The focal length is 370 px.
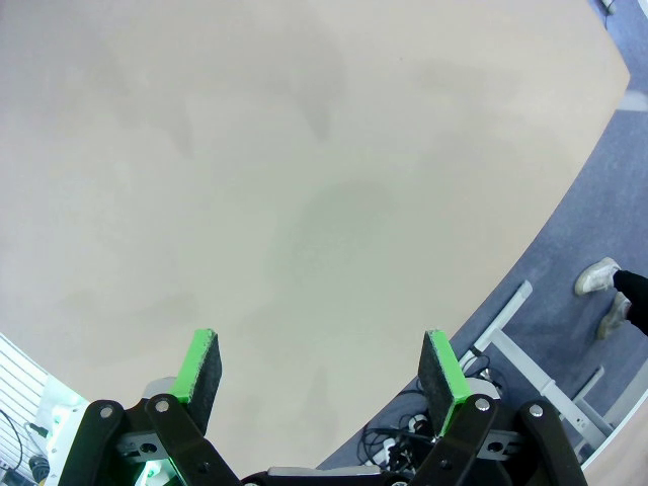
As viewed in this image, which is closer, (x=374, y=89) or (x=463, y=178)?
(x=374, y=89)

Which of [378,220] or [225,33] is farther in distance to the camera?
[378,220]

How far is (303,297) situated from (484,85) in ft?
0.726

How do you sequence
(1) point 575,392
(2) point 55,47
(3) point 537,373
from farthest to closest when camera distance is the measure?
(1) point 575,392 > (3) point 537,373 > (2) point 55,47

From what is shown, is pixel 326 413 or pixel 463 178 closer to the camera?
pixel 463 178

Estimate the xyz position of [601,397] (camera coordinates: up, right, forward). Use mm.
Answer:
(-950, 1788, 1754)

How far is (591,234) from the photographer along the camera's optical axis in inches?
52.32

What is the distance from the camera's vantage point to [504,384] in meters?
1.459

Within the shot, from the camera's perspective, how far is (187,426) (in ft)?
0.253

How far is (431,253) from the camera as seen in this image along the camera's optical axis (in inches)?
11.31

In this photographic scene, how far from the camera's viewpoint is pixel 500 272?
303 mm

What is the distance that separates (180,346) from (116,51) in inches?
9.25

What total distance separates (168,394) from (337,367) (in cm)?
23.3

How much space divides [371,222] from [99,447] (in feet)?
0.763

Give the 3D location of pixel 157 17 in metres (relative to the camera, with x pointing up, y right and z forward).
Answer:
(0.164, -0.118, 0.203)

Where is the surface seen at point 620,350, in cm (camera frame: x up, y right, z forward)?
(-60.0, 176.3, 163.0)

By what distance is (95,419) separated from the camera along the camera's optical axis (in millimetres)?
76

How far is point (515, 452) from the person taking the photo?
0.082 meters

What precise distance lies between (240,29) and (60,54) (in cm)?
14.2

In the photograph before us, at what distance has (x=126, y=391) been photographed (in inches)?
11.20

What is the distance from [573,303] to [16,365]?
75.84 inches

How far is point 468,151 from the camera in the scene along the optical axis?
10.47 inches

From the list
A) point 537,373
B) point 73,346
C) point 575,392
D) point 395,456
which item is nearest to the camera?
point 73,346
